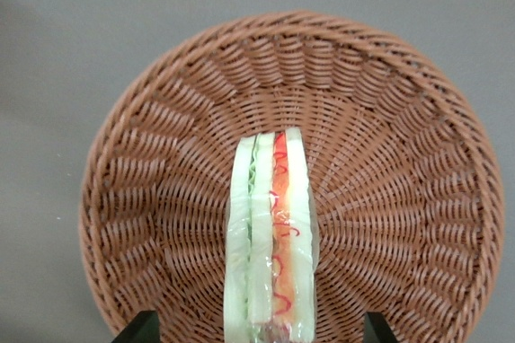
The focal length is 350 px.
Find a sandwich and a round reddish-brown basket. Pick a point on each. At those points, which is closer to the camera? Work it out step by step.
Sandwich: at (270, 256), depth: about 18.7 cm
Round reddish-brown basket: at (404, 211), depth: about 27.9 cm
Depths: 18.7 < 27.9
Closer: sandwich
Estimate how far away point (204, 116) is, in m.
0.27
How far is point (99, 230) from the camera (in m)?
0.24
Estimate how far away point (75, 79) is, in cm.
27.6
